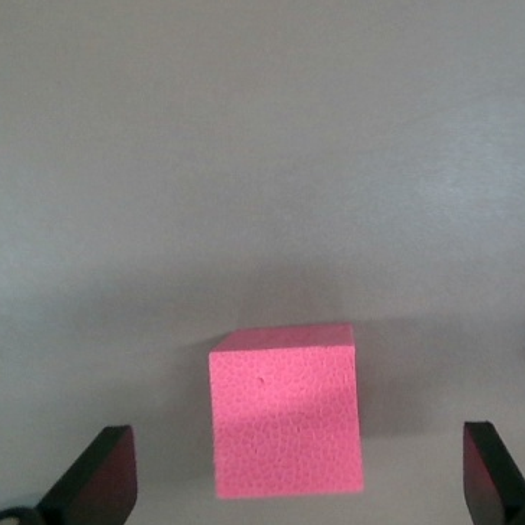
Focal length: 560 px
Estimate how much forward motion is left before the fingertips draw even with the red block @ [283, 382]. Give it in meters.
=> 0.06 m
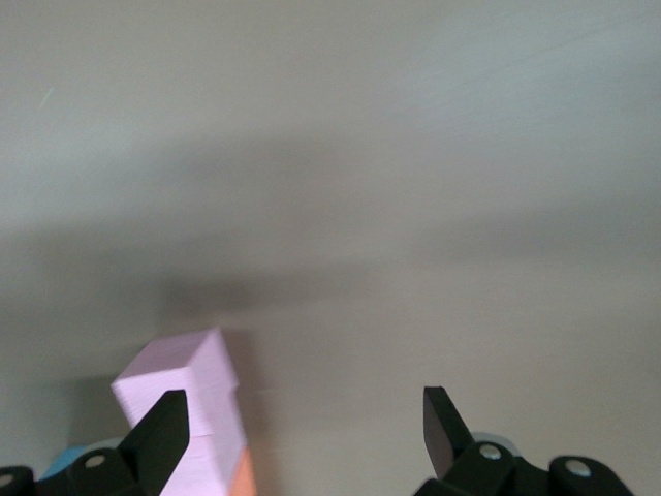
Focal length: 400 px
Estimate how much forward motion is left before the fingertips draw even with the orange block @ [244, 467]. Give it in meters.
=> 0.20 m
